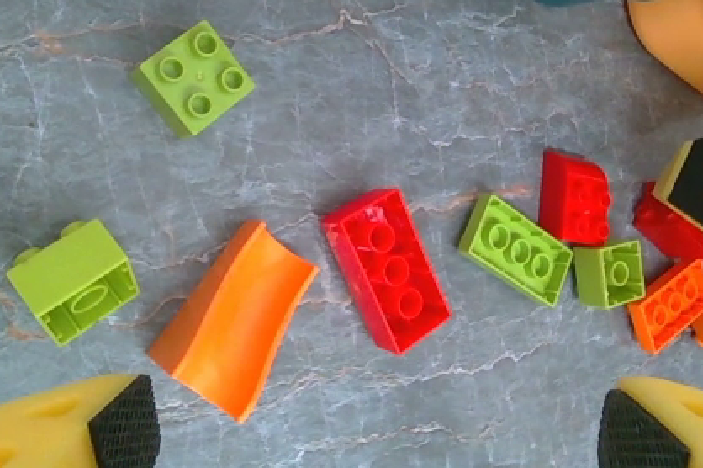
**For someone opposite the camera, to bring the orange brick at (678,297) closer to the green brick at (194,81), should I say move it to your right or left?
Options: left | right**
right

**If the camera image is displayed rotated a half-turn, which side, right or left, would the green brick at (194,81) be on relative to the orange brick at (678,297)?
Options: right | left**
right

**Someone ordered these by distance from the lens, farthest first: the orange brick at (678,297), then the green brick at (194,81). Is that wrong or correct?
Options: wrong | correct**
correct

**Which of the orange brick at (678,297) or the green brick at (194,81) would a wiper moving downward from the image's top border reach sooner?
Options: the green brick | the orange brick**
the green brick

